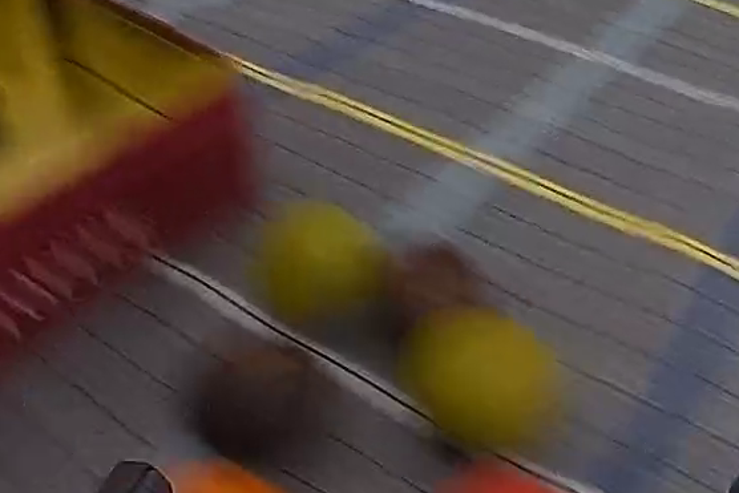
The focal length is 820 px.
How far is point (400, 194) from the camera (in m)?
0.298
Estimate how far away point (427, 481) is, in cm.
20.8
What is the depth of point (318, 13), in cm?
41.0
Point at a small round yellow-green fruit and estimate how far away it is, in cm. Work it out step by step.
Position in the image: (480, 372)
Edge pixels: (404, 379), (561, 379)
Apparent size = 561 - 404 = 157 px
Physical size: about 4.1 cm
Depth = focal length * physical size / apparent size = 820 * 4.1 / 157 = 21.4 cm
